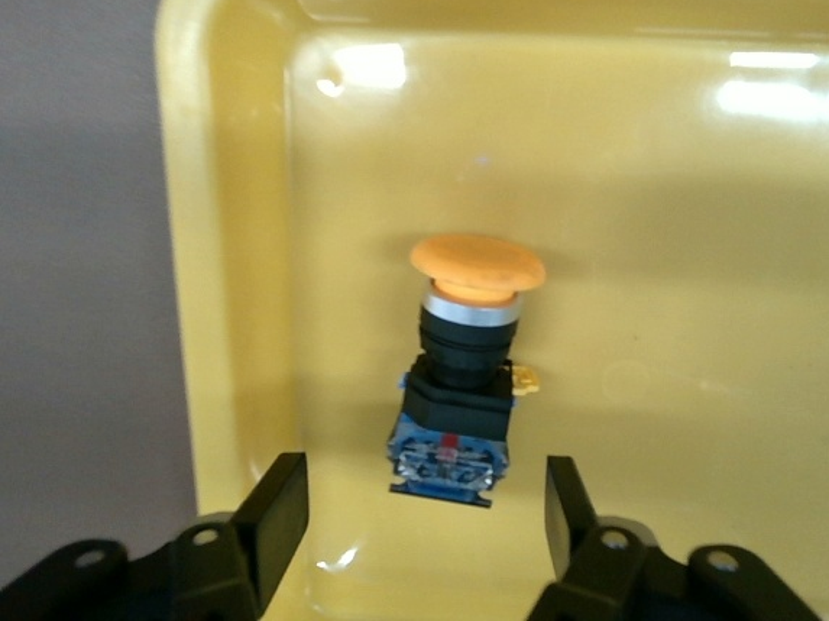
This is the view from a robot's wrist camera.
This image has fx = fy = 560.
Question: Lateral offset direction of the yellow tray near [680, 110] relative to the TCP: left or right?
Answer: Right

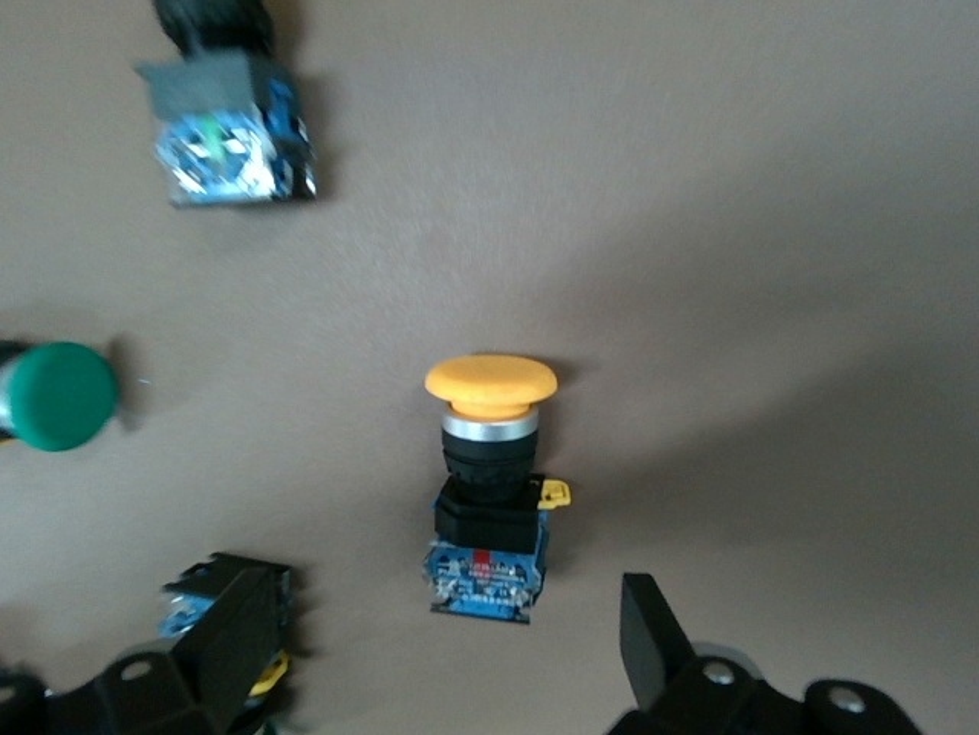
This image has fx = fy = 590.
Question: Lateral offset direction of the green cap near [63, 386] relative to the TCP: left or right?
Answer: Left

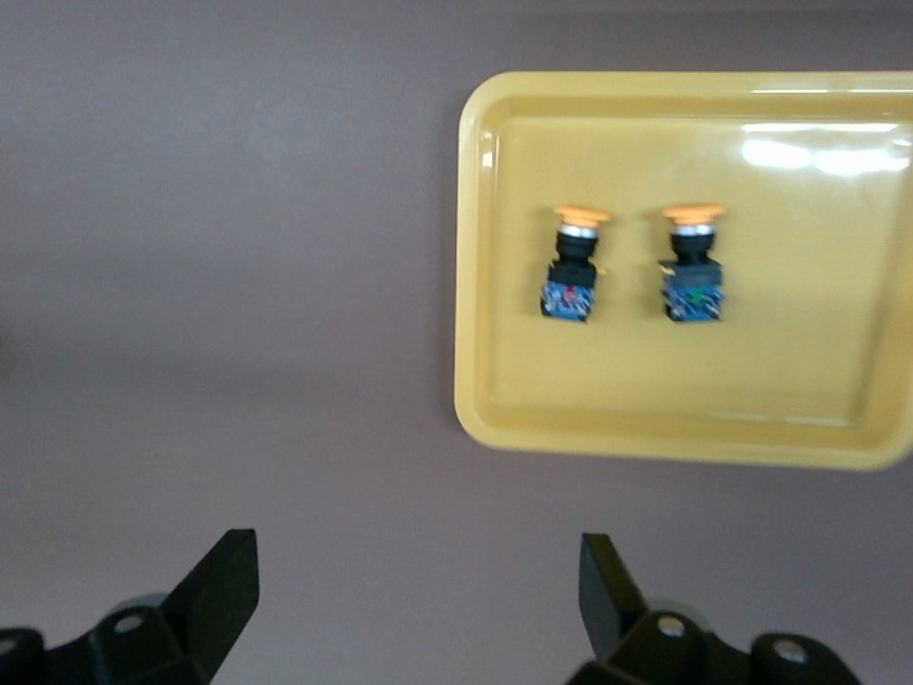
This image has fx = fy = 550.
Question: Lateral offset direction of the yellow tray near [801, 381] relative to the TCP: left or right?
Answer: Right

